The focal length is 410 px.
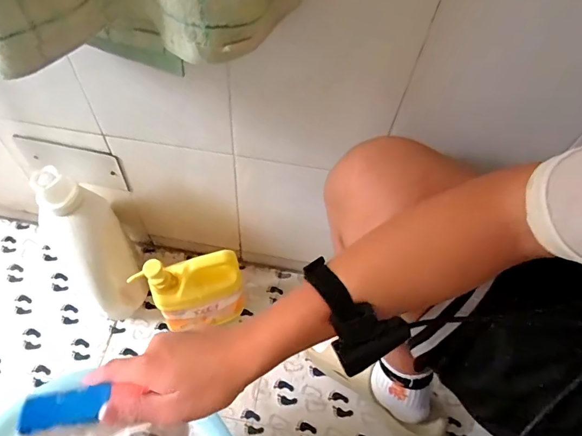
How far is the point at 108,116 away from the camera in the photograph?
572 millimetres

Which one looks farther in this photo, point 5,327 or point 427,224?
point 5,327

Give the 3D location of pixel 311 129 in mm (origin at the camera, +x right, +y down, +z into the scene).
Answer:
(28, -123, 578)

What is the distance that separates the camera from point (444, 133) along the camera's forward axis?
529 millimetres

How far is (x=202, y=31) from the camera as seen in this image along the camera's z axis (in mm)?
336

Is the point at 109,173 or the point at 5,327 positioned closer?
the point at 109,173

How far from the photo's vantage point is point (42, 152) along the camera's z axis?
0.67 meters

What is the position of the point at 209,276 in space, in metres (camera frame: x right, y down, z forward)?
(-0.130, 0.093, 0.649)

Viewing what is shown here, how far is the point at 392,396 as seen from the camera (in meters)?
0.68

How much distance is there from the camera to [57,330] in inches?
31.16

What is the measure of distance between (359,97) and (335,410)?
0.55 m

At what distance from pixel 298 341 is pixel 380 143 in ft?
0.77

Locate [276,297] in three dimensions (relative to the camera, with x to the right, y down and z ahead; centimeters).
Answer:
(-3.2, 16.8, 87.2)

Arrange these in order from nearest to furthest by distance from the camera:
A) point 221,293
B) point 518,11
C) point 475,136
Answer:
point 518,11, point 475,136, point 221,293

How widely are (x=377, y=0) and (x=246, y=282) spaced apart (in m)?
0.61

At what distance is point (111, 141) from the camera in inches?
24.27

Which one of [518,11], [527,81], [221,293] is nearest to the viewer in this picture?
[518,11]

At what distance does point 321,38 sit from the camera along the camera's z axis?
0.47 meters

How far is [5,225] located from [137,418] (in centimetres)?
78.6

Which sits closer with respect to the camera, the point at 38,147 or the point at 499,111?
the point at 499,111

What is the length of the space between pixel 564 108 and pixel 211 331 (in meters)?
0.44

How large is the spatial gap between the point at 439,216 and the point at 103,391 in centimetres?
33.1

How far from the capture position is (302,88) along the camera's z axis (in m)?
0.53
